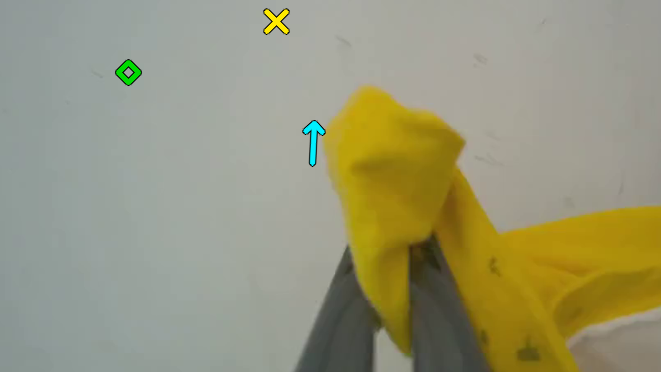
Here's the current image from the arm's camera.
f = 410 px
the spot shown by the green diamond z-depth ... 14.2 in
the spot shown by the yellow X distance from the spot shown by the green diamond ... 5.1 in
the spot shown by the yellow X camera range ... 13.4 in
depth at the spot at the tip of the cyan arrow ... 14.4 in
